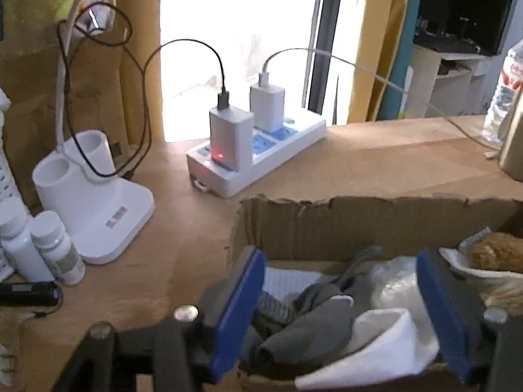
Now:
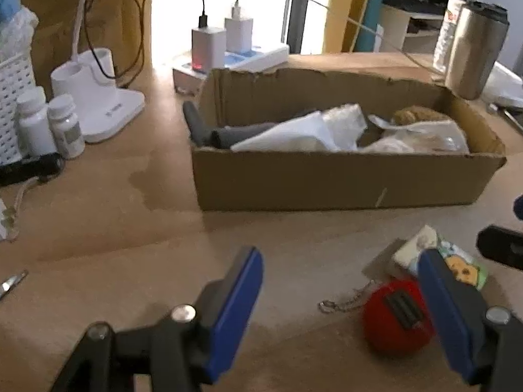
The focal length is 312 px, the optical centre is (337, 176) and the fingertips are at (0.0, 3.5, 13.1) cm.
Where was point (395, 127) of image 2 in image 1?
[475, 271]
